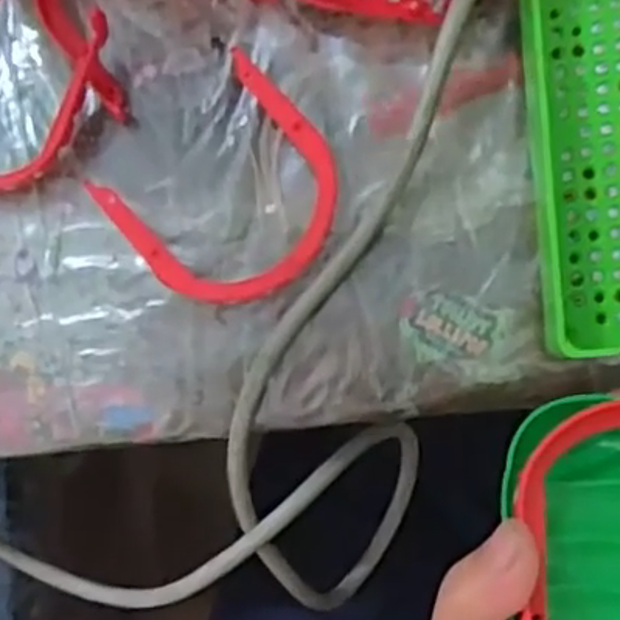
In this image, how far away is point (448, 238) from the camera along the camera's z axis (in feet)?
1.065

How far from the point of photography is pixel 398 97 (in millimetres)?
331

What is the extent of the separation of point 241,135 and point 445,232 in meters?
0.081

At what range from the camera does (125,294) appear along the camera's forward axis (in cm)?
33.1

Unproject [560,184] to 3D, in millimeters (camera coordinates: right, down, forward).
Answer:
(83, -42, 315)

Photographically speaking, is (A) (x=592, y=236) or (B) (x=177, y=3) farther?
(B) (x=177, y=3)

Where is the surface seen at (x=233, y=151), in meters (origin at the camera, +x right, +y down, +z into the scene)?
(-0.028, -0.057, 0.334)

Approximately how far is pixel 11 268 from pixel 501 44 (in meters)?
0.195

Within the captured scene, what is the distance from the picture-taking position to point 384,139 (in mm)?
328

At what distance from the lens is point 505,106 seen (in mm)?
332

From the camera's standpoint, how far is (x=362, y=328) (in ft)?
1.068

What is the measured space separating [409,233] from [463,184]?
1.00 inches

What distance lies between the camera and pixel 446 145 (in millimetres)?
328

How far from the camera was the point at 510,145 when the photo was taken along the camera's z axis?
330 millimetres

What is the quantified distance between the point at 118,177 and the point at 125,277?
0.037 m

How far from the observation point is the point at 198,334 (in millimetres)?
326

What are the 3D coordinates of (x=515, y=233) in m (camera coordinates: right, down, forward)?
(0.071, -0.026, 0.323)

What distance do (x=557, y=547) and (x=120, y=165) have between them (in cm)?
20.1

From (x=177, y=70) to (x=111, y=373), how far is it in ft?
0.376
